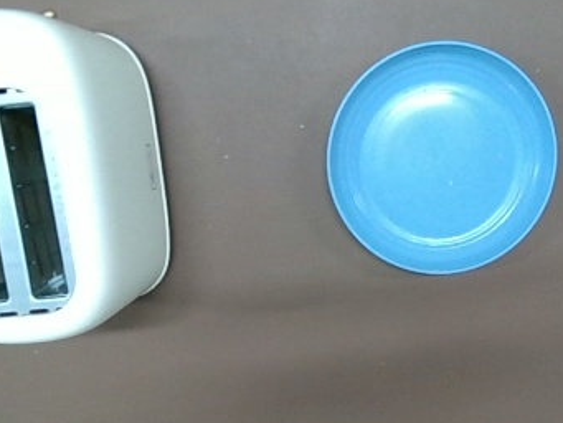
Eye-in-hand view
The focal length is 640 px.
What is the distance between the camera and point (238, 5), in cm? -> approximately 57.2 cm
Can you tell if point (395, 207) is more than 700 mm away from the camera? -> no
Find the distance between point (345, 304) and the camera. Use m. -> approximately 0.595 m
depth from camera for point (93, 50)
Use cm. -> approximately 47.9 cm
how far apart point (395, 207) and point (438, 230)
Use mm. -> approximately 44 mm
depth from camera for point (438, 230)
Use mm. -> approximately 571 mm
